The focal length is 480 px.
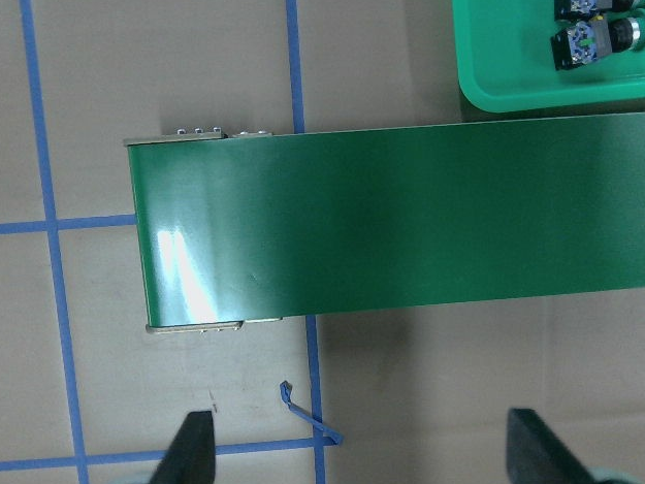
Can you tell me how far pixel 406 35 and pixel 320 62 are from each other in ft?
0.277

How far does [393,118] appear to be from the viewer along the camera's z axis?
0.455m

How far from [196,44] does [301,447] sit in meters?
0.407

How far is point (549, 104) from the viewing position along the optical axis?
0.429m

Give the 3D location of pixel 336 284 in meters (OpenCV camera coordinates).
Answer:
(0.012, 0.035, 0.396)

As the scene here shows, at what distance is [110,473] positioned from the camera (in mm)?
485

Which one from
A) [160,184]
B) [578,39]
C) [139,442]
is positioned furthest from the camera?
[139,442]

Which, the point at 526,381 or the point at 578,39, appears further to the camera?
the point at 526,381

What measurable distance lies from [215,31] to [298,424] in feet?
1.281

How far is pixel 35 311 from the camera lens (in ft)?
1.518

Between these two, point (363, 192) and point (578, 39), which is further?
point (578, 39)

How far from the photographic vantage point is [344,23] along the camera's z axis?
0.444 meters

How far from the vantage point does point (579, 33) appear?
0.422m

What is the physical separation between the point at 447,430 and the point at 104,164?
43.1cm

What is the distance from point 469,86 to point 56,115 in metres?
0.378

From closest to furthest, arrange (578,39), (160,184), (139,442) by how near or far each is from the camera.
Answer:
(160,184), (578,39), (139,442)

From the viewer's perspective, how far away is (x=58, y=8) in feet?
1.422

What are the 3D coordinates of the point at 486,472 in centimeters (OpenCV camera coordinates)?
(17.3, 24.3, 50.1)

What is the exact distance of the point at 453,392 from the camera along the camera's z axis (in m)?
0.489

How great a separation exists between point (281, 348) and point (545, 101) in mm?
340

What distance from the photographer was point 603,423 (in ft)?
1.637

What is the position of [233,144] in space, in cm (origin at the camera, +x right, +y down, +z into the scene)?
(-7.1, -7.7, 38.2)
